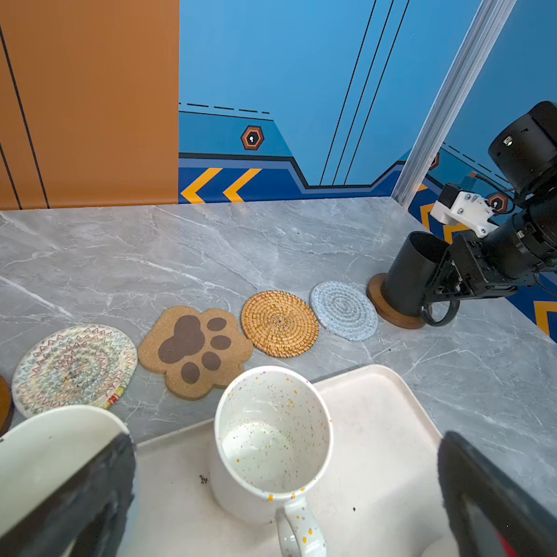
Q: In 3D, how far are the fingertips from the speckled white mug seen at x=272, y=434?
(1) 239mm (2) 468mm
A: (1) 239mm
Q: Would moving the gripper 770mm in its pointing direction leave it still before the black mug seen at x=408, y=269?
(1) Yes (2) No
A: (2) No
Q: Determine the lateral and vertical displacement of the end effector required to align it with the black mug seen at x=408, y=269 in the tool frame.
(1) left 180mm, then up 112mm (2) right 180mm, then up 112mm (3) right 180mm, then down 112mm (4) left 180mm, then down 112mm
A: (3) right 180mm, then down 112mm
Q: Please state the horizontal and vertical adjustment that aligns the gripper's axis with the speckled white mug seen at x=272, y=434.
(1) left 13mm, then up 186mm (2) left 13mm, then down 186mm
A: (2) left 13mm, then down 186mm
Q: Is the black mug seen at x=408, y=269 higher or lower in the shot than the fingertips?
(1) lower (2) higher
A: (2) higher
